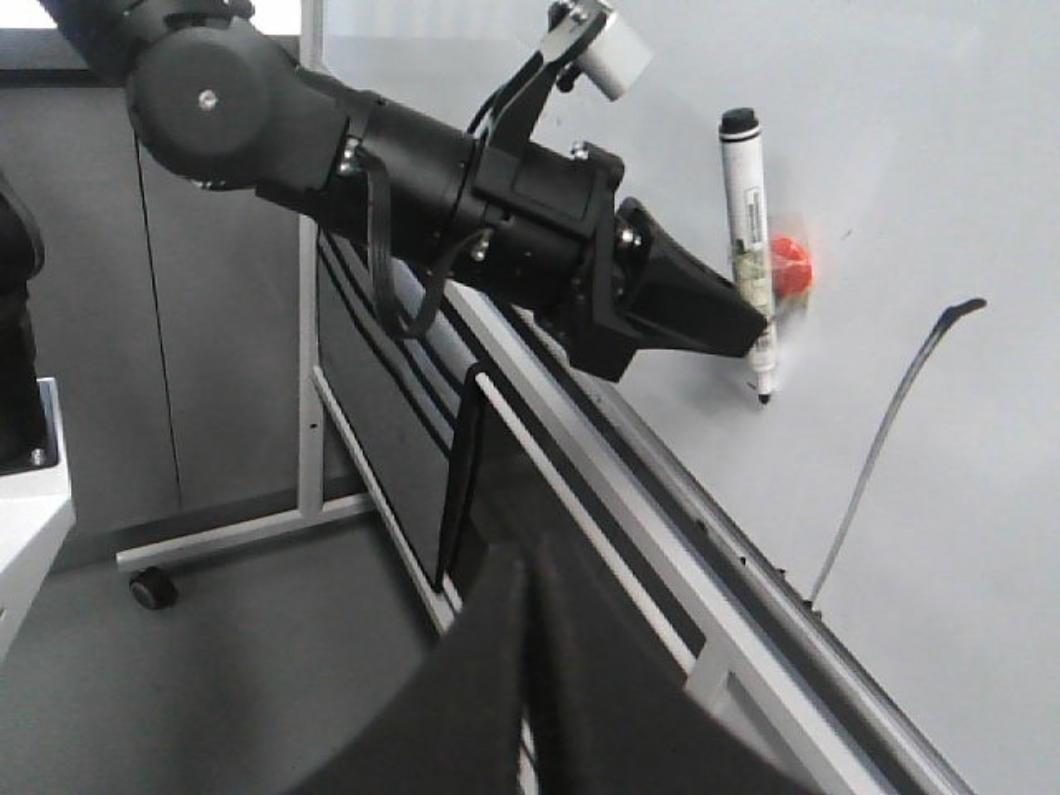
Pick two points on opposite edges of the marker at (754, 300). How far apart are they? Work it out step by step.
Real size ≈ 13.0 cm
Edges: (738, 110), (764, 404)
Size in the image = √((764 − 738)² + (404 − 110)²) = 295 px
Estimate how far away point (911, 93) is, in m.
0.286
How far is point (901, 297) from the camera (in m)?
0.304
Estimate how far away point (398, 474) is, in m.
0.858
